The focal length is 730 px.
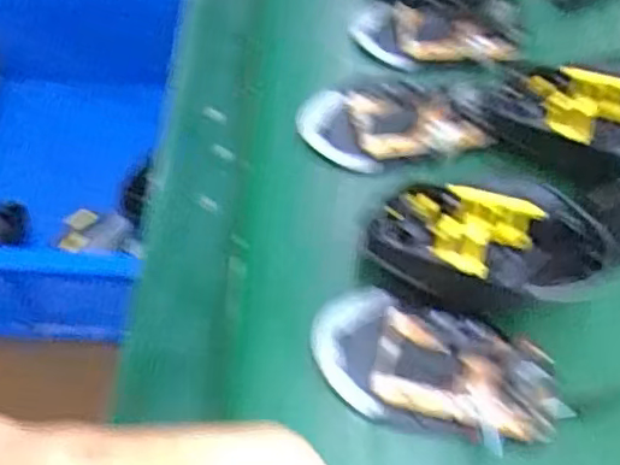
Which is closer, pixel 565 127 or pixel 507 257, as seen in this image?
pixel 507 257

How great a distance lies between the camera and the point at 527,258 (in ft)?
1.217

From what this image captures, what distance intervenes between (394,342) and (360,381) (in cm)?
2.4

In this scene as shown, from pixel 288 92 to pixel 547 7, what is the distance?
0.644 feet

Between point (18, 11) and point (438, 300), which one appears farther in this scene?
point (18, 11)

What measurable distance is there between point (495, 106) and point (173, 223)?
196 millimetres

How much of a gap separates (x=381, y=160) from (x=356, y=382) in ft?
0.459

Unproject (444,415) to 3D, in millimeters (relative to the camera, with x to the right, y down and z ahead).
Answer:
(61, 83, 332)

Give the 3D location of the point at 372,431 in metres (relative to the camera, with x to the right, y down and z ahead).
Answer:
(0.028, 0.090, 0.332)

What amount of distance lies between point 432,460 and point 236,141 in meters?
0.212

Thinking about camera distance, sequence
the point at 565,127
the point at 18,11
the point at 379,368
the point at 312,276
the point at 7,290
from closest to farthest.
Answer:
the point at 379,368 → the point at 312,276 → the point at 565,127 → the point at 7,290 → the point at 18,11

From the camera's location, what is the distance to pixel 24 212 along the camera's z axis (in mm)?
795

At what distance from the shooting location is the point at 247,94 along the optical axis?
46.3 cm

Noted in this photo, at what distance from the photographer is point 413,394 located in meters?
0.335

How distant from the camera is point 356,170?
0.420m

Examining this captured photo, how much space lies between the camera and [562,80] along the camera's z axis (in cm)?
42.5

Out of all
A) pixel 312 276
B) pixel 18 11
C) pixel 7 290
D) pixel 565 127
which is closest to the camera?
pixel 312 276

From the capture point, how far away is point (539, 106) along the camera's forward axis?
1.408ft

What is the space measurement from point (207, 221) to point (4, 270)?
298 mm

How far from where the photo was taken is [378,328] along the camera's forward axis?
351 mm

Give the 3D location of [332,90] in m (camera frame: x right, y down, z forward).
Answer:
(0.014, -0.088, 0.454)

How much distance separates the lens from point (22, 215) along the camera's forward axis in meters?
0.795

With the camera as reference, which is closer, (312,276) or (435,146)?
(312,276)
